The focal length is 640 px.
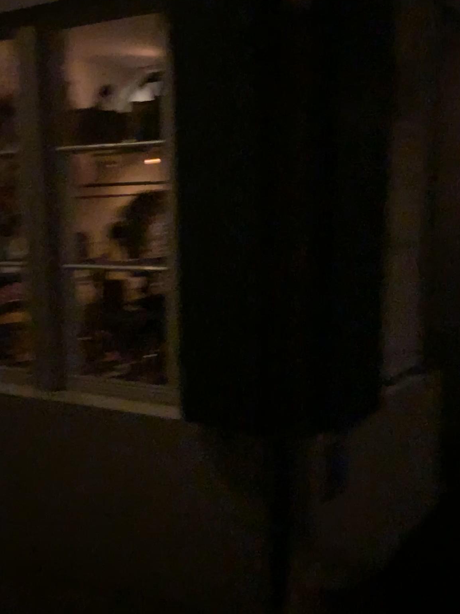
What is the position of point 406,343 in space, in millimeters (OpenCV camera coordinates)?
(840, 173, 3019)

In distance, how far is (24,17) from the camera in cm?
253

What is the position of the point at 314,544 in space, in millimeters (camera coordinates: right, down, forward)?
(290, 813, 2206)

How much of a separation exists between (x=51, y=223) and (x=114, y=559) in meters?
1.39

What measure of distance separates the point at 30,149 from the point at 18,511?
5.15 feet

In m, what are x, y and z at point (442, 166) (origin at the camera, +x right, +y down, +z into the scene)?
(1.19, -0.78, 3.53)

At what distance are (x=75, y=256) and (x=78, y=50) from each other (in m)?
2.06

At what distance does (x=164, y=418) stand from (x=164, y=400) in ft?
0.30

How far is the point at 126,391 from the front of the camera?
2.62 m

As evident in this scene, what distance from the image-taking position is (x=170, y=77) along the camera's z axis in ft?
7.17

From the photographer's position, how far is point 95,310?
289 centimetres

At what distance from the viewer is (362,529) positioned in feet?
8.17

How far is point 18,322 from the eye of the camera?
10.3ft

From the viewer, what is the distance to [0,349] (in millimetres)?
3145

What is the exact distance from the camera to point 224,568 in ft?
7.83

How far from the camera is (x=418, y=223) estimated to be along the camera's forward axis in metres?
3.09

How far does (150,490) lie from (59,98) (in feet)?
5.26
